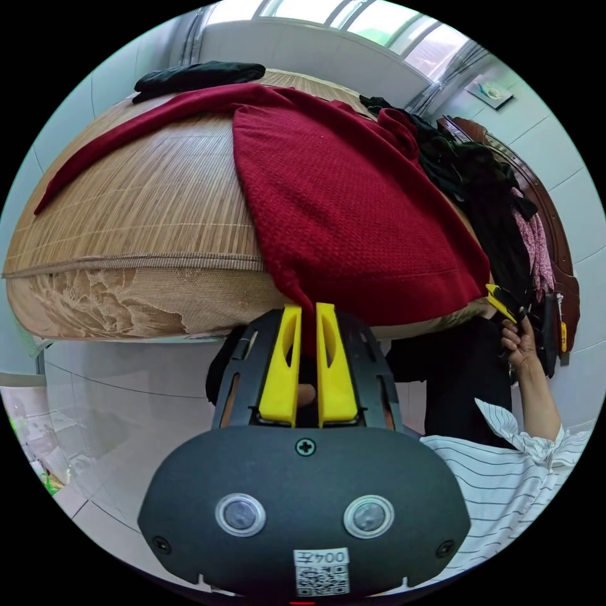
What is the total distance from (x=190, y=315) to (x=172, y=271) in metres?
0.063

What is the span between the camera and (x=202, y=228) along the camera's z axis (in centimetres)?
13.8

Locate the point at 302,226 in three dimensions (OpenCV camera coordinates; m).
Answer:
(-0.003, -0.076, 0.154)

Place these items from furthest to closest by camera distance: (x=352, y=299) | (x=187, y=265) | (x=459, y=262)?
(x=459, y=262) > (x=352, y=299) > (x=187, y=265)

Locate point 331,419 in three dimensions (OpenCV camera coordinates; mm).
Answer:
(10, 43, 61)

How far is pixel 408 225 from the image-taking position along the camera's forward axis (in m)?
0.218

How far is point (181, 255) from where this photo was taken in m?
0.126

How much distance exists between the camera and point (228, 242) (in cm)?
14.2

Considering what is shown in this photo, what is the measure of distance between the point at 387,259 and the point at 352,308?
68 mm

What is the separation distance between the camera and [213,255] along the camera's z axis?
135 mm

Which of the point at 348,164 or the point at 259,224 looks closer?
the point at 259,224

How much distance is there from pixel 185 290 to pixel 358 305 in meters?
0.171

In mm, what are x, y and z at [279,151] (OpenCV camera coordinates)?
(-34, -212, 182)

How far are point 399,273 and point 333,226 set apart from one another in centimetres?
9.0

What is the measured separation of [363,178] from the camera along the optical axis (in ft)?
0.711

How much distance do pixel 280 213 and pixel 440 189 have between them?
1.980ft

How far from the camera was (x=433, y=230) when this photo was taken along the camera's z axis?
24.2 centimetres

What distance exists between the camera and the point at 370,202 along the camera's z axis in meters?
0.201

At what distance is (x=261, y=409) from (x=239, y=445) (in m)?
0.018

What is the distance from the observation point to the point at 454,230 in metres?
0.251

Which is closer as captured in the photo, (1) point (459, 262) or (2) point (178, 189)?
(2) point (178, 189)

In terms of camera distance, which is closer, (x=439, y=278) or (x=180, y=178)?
(x=180, y=178)

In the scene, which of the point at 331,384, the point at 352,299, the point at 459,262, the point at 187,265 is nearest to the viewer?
the point at 331,384
